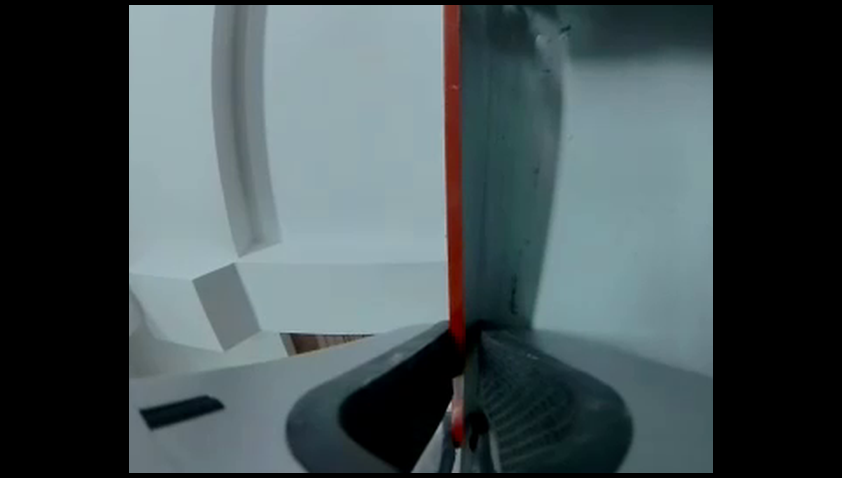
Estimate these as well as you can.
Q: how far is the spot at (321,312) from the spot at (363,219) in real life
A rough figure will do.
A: It's about 465 millimeters.
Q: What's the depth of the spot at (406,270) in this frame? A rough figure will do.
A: Approximately 1119 millimeters.
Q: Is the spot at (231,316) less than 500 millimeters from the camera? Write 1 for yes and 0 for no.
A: 0
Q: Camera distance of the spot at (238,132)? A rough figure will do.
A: The spot at (238,132) sits about 1011 millimeters away.
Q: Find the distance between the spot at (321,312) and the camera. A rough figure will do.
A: 1210 millimeters, roughly.
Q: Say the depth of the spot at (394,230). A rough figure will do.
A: Depth: 1228 millimeters.
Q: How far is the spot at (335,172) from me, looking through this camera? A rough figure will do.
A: Around 1104 millimeters.
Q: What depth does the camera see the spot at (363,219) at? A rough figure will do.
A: Depth: 1201 millimeters.
